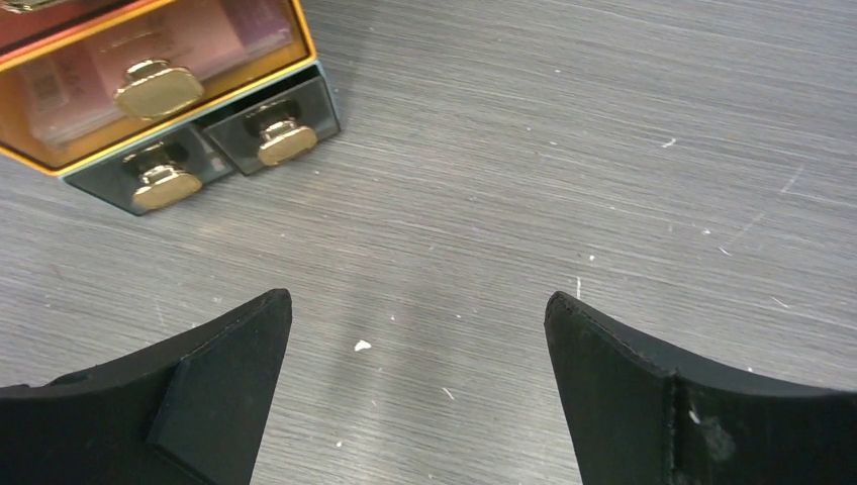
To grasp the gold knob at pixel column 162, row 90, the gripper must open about 1 in.
